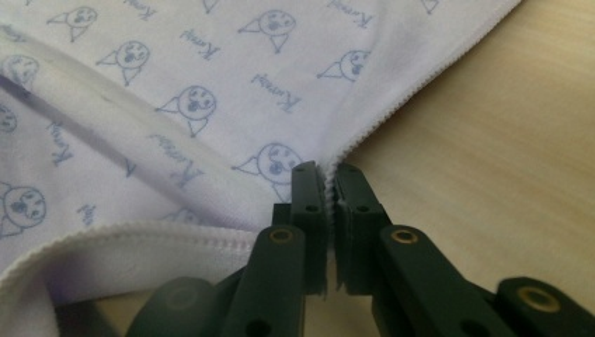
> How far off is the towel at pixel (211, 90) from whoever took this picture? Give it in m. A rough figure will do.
0.17 m
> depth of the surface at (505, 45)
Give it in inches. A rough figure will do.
6 in
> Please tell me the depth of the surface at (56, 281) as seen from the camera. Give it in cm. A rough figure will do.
13 cm
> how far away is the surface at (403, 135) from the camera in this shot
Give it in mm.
134 mm
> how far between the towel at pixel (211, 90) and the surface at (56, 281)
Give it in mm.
112 mm
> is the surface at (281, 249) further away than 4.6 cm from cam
yep
